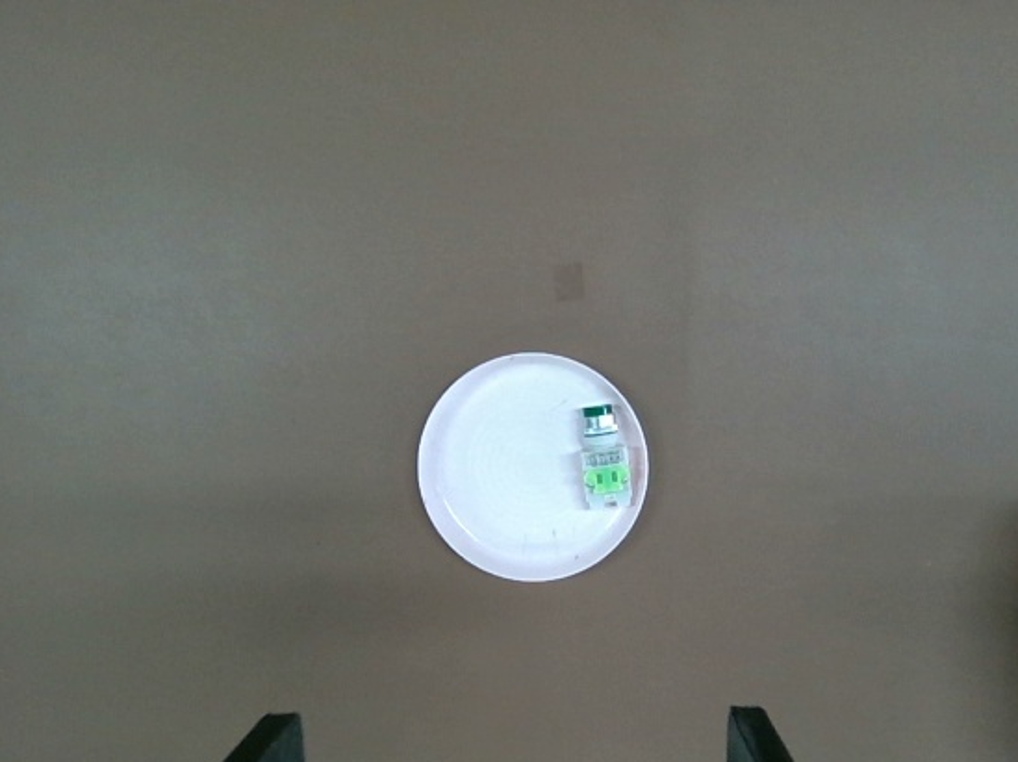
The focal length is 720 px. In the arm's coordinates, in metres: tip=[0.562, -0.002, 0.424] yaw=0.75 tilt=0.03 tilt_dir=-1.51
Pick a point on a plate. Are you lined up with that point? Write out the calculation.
Plate: pixel (505, 431)
Spot straight below the gripper: (564, 469)
Offset right in the picture ~ -0.048 m
Offset up in the picture ~ 0.034 m
Picture right, in the arm's axes = (cos(yaw), sin(yaw)) = (cos(0.75), sin(0.75)) = (0.732, 0.682)
Picture up, in the arm's axes = (-sin(yaw), cos(yaw)) = (-0.682, 0.732)
Move = offset right * picture right + offset up * picture up = -0.048 * (0.732, 0.682) + 0.034 * (-0.682, 0.732) = (-0.058, -0.008) m
Target = tip + move = (0.562, -0.002) + (-0.058, -0.008) = (0.504, -0.010) m
Distance to move = sqrt((-0.058)**2 + (-0.008)**2) = 0.059 m
Lined up (within 0.02 m)? 0.059 >= 0.02, so no
